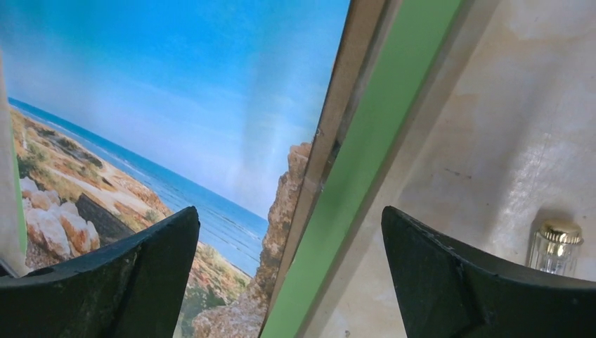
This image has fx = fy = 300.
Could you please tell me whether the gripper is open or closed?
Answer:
The gripper is open.
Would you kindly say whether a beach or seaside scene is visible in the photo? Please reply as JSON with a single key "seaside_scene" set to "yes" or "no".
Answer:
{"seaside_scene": "yes"}
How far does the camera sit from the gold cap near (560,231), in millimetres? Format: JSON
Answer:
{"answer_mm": 126}
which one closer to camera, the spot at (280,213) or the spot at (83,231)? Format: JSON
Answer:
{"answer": "spot at (280,213)"}
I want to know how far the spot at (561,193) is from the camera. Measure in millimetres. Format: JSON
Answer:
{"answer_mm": 128}
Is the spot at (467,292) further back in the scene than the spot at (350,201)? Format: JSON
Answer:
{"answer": false}
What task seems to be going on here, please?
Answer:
Handling a green-edged picture panel
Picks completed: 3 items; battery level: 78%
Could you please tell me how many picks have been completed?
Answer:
3 items
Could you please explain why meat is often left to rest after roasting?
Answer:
Resting lets the juices settle back through the meat, so it stays moister when sliced.
